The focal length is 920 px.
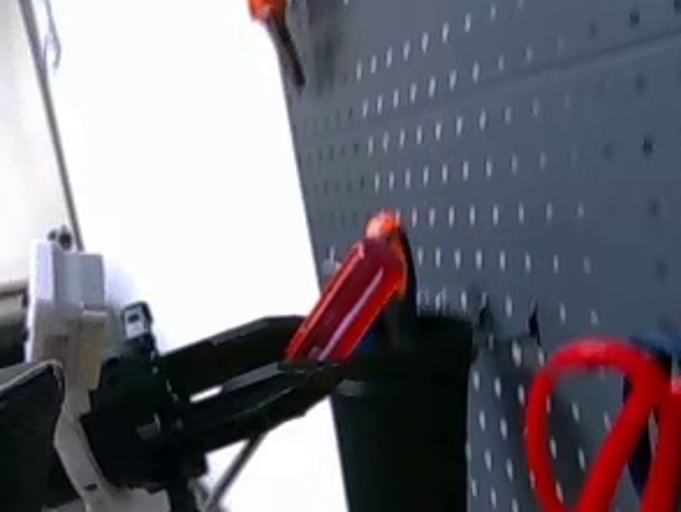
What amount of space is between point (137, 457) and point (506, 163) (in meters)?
0.216

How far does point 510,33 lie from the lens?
16.33 inches

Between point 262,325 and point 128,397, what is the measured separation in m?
0.069

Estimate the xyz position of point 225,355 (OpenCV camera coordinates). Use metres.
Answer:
(-0.050, 0.044, 0.396)

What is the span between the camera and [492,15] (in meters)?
0.426

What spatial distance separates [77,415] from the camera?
0.368 meters

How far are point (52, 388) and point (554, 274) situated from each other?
13.57 inches

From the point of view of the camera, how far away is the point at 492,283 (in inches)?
18.51

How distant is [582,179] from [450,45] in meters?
0.115

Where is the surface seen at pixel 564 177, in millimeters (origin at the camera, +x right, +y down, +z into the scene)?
(95, -33, 400)

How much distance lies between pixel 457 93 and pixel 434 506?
206 millimetres

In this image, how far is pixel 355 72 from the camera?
1.896 ft

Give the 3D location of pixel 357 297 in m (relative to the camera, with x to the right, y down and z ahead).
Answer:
(0.007, 0.018, 0.376)

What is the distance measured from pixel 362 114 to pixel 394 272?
0.739 ft

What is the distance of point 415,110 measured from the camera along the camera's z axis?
51.2 centimetres

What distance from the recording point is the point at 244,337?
15.74 inches

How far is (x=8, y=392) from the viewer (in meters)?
0.086

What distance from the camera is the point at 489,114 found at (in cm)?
44.3
